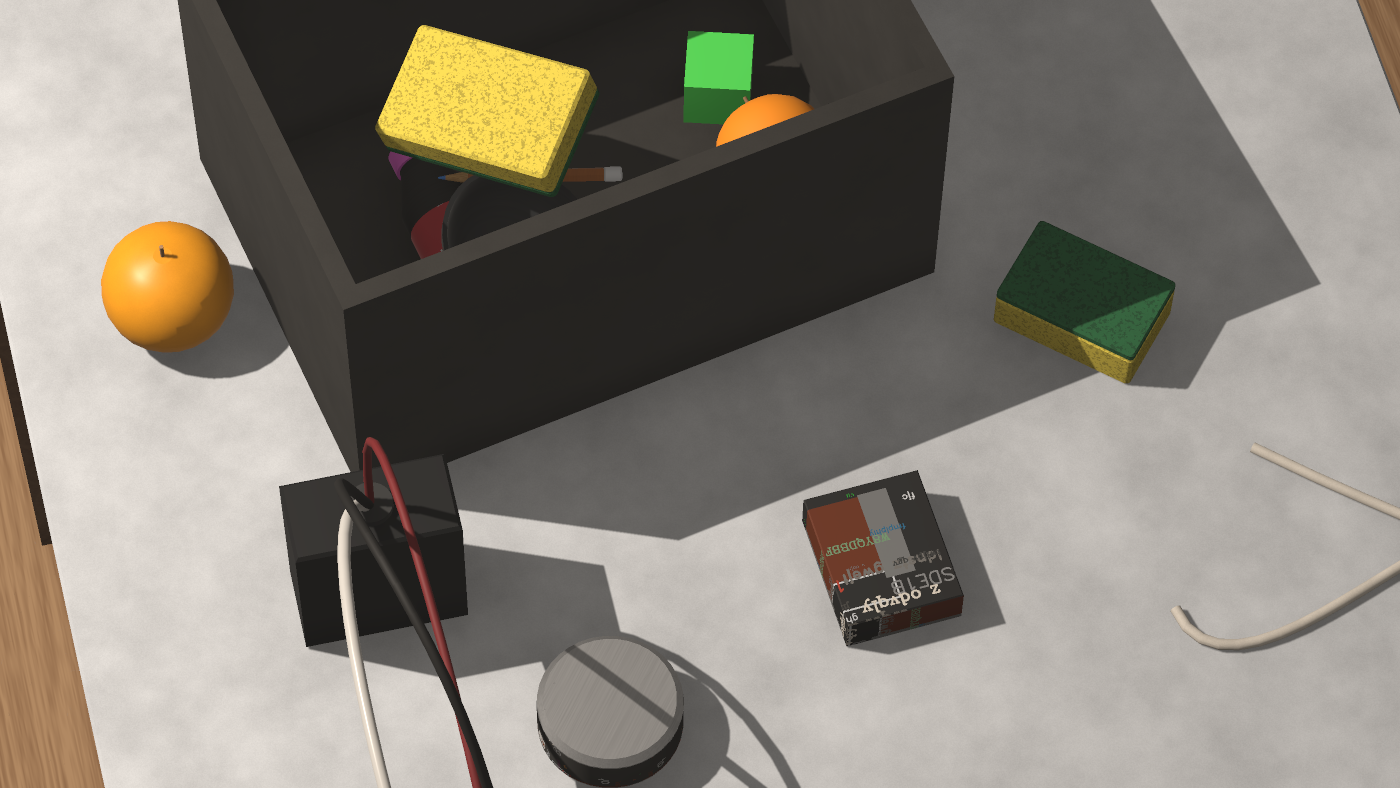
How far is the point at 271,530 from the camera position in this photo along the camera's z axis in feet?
9.727

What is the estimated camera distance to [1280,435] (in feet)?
9.857

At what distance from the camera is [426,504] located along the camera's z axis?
2849 mm

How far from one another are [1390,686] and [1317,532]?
108 millimetres

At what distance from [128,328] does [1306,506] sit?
0.712m

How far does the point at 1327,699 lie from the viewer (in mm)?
2918

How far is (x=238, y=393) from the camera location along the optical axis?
3.010 meters

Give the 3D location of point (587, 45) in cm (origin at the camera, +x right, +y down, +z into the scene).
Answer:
(-7.1, -21.9, 313.3)

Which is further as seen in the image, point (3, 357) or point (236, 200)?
point (3, 357)

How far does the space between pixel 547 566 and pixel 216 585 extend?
196 mm

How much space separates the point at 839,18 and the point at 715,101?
0.120 m

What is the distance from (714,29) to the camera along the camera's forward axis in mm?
3140

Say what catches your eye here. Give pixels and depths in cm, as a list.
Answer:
- block (716, 75): 307.5 cm
- box (882, 558): 292.9 cm

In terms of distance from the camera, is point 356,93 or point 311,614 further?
point 356,93

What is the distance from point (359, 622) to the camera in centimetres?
291.3

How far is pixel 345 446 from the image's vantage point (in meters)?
2.965

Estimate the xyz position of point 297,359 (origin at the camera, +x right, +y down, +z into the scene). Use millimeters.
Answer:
(-244, -21, 3018)

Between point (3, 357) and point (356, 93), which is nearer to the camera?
point (356, 93)
